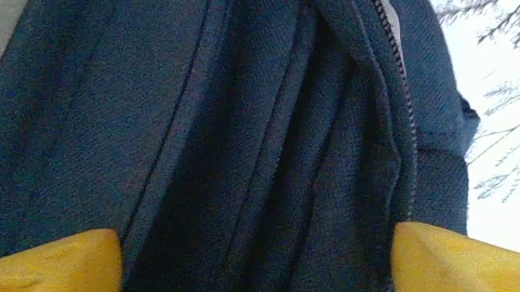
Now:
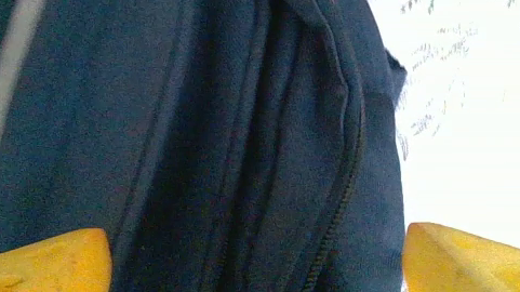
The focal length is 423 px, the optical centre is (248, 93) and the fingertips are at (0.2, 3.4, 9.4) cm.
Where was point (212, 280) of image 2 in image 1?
out of view
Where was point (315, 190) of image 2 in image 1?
[348, 287]
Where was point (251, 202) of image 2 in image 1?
[265, 282]
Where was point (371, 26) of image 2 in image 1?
[442, 61]
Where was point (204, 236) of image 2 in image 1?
out of view
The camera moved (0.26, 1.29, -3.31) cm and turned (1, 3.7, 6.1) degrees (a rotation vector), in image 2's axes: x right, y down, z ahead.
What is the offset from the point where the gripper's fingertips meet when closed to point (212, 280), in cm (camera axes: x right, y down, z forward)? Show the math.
In image 1: out of view, so can't triangulate
Depth ≈ 12.7 cm
Right of the camera = (x − centre x) × depth ÷ focal length = (212 − 248) × 12.7 ÷ 423 = -1.1 cm
Down from the camera = (y − centre y) × depth ÷ focal length = (280 − 93) × 12.7 ÷ 423 = 5.6 cm
Offset = (right, down, depth) − fingertips = (-1.1, 5.6, 12.7) − (0.2, 3.4, 9.4) = (-1.3, 2.2, 3.3) cm
If I closed now, would that point be between the fingertips? no
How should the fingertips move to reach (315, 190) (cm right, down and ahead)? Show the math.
In image 1: (348, 287)
Lens distortion: small
With the camera's turn undone = (348, 287) rotated by (-1, -3.7, -6.1) degrees = (340, 283)
Parallax in y = 283 − 190 = 93 px
Pixels from centre = 283 − 93 = 190 px
Depth = (focal length × move down − pixels from centre × move ahead) ÷ parallax = (423 × 1.29 − 190 × (-3.31)) ÷ 93 = (545.67 − (-628.9)) ÷ 93 = 1174.57 ÷ 93 = 12.6 cm
Right of the camera = (x − centre x) × depth ÷ focal length = (315 − 248) × 12.6 ÷ 423 = 2.0 cm
Down from the camera = (y − centre y) × depth ÷ focal length = (190 − 93) × 12.6 ÷ 423 = 2.9 cm
Offset = (right, down, depth) − fingertips = (2.0, 2.9, 12.6) − (0.2, 3.4, 9.4) = (1.8, -0.5, 3.2) cm
If I closed now, would that point be between the fingertips? no
